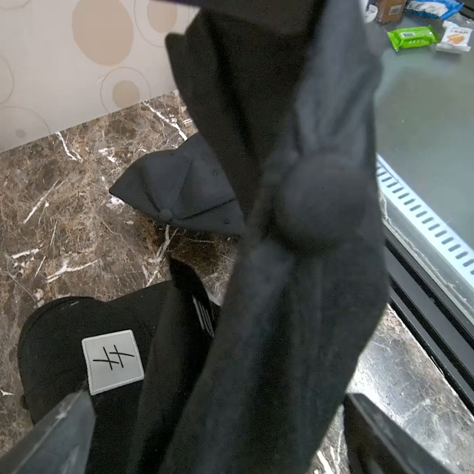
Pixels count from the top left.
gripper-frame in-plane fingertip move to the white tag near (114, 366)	9.3 centimetres left; 12.0 centimetres down
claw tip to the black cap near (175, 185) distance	26.9 centimetres
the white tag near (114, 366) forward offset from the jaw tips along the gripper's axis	12.2 centimetres
